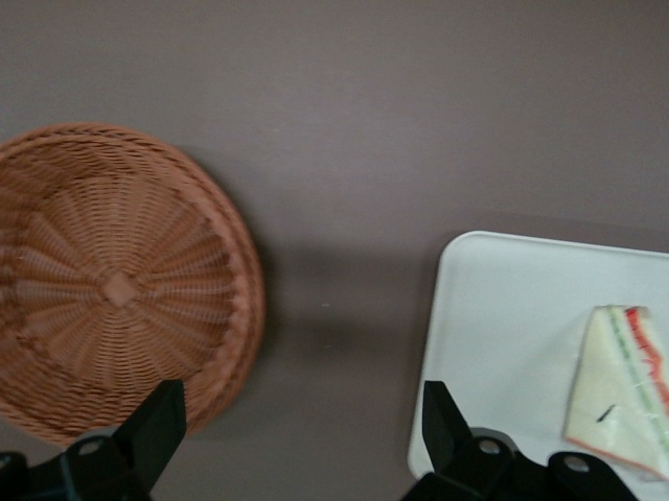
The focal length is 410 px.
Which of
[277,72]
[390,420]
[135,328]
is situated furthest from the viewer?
[390,420]

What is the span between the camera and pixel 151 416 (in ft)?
0.396

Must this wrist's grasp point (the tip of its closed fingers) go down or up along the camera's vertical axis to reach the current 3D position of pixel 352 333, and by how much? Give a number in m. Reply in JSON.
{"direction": "down", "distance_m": 0.025}

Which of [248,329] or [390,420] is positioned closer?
[248,329]

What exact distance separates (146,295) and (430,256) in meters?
0.273

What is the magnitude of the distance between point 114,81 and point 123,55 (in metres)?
0.025

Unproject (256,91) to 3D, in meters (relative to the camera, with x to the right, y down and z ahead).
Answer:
(-0.074, -0.151, 0.370)

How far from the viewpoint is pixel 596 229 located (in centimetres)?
38.0

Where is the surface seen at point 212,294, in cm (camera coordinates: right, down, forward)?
(-11.8, 3.7, 38.4)

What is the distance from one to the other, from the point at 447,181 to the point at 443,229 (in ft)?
0.148

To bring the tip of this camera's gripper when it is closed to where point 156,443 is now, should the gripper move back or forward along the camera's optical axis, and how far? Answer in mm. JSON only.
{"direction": "back", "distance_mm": 39}

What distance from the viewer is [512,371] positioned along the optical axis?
1.318ft

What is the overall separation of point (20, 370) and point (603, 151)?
584 millimetres

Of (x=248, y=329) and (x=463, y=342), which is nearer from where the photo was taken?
(x=248, y=329)

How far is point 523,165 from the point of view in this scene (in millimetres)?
373

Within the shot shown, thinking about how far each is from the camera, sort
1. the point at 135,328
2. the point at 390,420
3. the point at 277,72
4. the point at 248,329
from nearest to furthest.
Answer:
the point at 248,329 < the point at 277,72 < the point at 135,328 < the point at 390,420

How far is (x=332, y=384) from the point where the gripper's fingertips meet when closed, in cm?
26.0

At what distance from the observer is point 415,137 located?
0.373m

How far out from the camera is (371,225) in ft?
1.267

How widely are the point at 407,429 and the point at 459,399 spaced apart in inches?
2.46

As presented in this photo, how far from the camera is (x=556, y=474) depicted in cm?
9.2

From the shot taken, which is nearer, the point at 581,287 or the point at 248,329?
the point at 248,329

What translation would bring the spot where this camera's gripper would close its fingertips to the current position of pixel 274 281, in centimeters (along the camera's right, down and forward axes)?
(-4.9, -2.8, 23.2)

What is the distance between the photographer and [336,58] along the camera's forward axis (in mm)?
364

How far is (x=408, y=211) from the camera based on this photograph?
1.257 ft

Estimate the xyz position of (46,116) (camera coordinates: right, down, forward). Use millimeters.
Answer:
(-274, -132, 379)

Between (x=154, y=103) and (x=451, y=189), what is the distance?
11.31 inches
